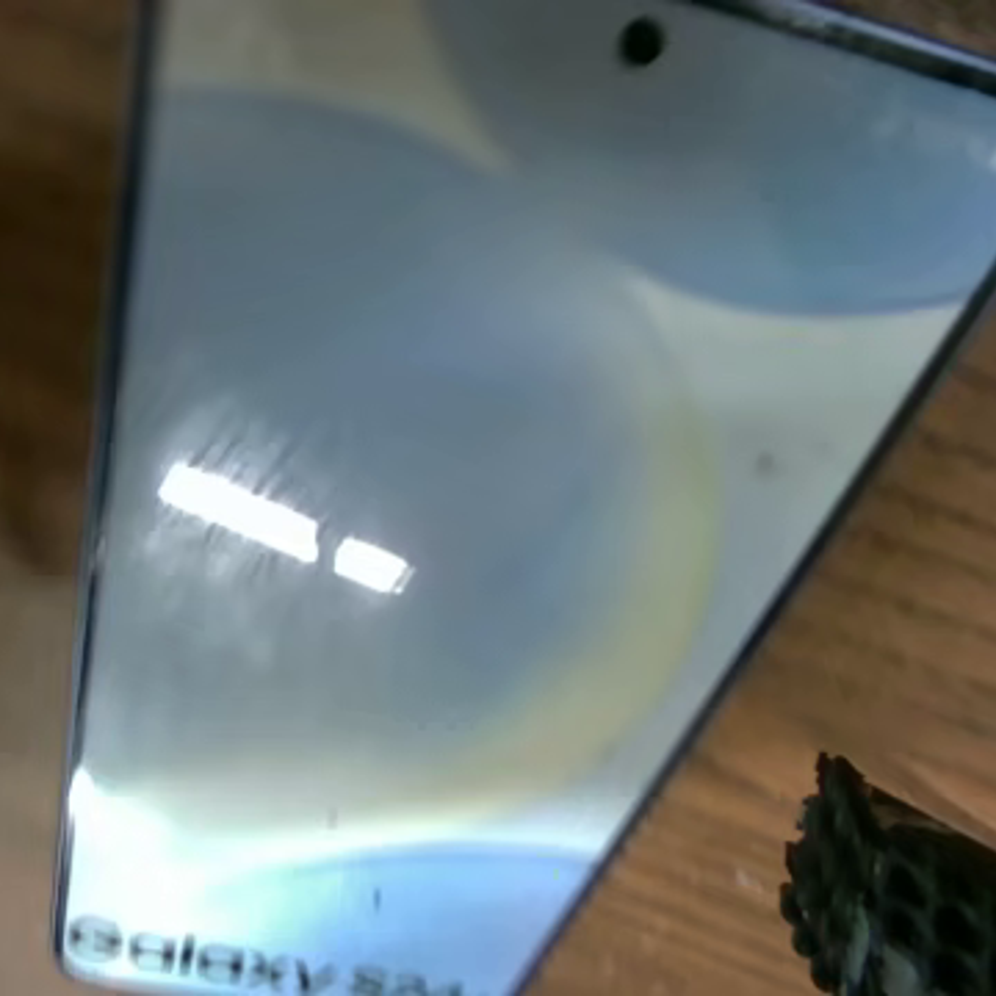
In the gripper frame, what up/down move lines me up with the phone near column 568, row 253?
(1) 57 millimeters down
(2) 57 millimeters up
2
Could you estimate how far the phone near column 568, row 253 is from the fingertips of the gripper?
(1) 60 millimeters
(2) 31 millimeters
1
